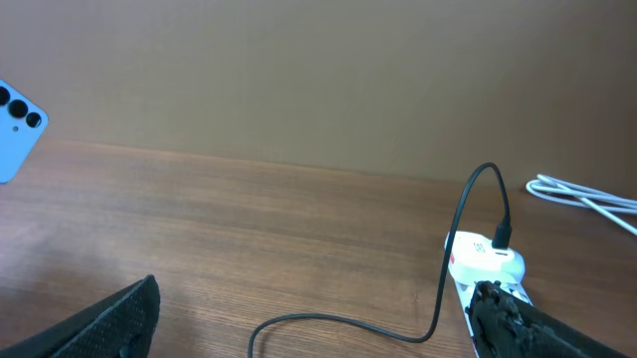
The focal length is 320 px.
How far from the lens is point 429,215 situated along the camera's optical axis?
0.509 m

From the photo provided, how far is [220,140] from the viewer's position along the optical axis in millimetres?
662

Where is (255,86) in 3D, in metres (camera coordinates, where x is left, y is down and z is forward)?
(0.112, -0.172, 0.604)

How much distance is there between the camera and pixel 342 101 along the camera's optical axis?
0.596 m

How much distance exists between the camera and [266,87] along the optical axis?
60.3 cm

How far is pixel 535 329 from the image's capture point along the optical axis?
68 millimetres

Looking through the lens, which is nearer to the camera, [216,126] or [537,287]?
[537,287]

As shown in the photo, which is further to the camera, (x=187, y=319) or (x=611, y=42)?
(x=611, y=42)

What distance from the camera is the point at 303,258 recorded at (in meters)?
0.397

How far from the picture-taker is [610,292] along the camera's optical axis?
0.375m

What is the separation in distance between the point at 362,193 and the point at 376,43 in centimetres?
25.7

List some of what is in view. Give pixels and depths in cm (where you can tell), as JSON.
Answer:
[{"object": "socket", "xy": [485, 261], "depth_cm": 32.3}, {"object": "phone", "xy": [15, 127], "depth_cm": 25.6}, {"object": "cable", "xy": [446, 261]}]

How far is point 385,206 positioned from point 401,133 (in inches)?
6.26

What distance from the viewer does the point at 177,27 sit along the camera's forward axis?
0.577 m

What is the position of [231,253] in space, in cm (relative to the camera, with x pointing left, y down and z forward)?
(10.3, 9.2, 39.7)

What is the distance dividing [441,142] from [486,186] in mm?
126

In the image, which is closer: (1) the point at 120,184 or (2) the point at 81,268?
(2) the point at 81,268

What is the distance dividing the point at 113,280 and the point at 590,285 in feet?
1.802
